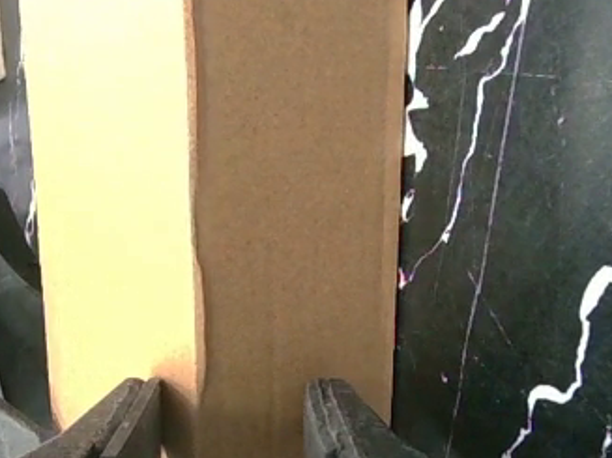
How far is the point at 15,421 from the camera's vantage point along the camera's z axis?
19.5 cm

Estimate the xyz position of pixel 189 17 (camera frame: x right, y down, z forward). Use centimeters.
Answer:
(-1.9, -3.4, 12.4)

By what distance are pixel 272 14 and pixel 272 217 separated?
35 millimetres

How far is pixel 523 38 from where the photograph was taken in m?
0.130

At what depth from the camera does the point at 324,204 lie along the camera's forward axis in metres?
0.143

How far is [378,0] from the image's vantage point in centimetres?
14.7

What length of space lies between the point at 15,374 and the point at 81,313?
117mm

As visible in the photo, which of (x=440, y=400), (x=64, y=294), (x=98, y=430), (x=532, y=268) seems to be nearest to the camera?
(x=98, y=430)

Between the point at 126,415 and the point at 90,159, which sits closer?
the point at 126,415

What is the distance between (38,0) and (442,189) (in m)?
0.108

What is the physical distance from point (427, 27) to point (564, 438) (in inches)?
3.20

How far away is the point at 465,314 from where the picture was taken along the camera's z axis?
0.144 m

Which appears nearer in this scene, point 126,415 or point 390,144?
point 126,415

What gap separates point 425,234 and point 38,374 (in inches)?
7.00

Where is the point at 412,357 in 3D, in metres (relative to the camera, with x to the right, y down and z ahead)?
(0.023, 0.028, 0.157)

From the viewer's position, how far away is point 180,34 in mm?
125

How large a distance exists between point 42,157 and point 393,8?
96 mm

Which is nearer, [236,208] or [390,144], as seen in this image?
[236,208]

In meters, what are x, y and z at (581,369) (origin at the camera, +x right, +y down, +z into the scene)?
(0.046, 0.024, 0.123)

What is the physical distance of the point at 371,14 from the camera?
146mm

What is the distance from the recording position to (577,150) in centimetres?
12.2

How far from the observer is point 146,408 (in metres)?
0.126

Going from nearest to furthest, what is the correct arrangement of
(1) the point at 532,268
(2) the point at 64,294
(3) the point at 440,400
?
(1) the point at 532,268 < (3) the point at 440,400 < (2) the point at 64,294
